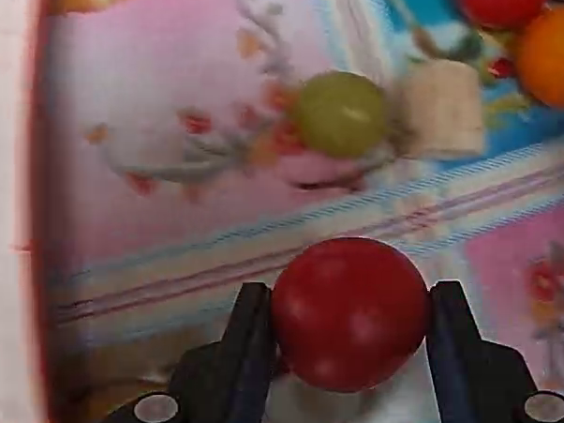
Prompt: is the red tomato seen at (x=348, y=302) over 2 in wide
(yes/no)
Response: No.

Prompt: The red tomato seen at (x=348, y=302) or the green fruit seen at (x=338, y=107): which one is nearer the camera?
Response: The red tomato.

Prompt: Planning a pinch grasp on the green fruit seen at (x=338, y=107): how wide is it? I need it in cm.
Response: 3 cm.

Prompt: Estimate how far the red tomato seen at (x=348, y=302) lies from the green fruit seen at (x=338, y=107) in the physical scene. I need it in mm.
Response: 68 mm.

